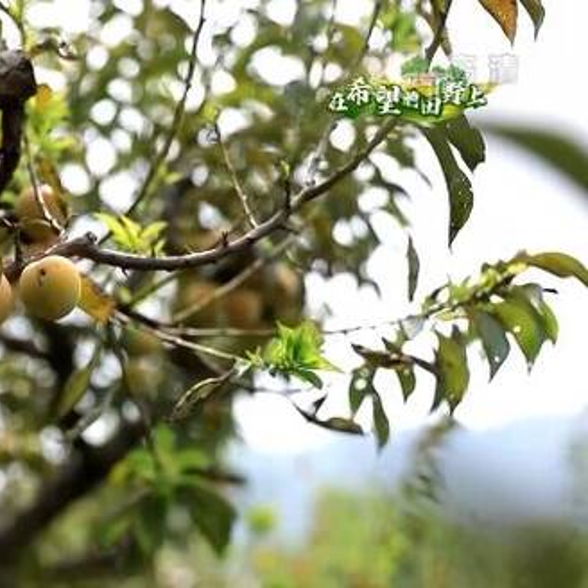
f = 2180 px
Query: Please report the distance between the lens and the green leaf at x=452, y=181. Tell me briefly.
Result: Estimated at 1.5 meters.
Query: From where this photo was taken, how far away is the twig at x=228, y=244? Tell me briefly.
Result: Its depth is about 1.5 meters.
